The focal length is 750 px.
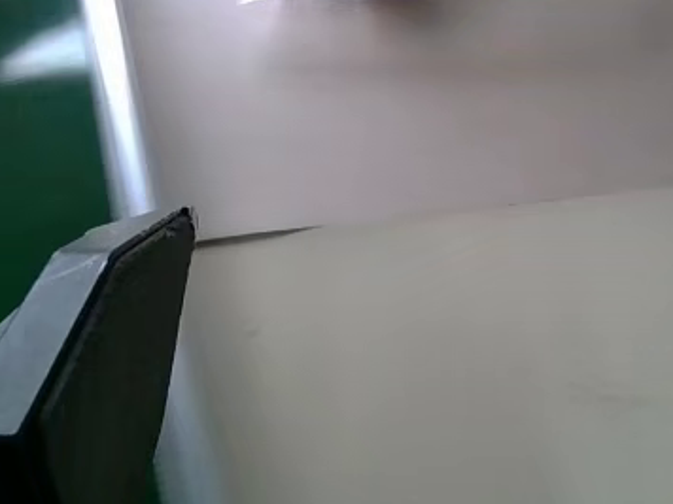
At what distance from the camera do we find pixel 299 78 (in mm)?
305

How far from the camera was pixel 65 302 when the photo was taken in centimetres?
7.2

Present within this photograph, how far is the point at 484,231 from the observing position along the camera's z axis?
25.6cm

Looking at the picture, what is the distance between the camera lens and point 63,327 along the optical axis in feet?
0.228

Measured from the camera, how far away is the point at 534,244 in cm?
25.0

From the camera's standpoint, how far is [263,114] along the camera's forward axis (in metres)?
0.296

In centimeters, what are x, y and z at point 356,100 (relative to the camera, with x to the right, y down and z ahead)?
(0.8, -6.1, 29.5)

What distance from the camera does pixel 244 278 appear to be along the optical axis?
25.5 centimetres

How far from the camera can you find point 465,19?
1.027 ft

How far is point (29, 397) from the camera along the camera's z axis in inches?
2.49
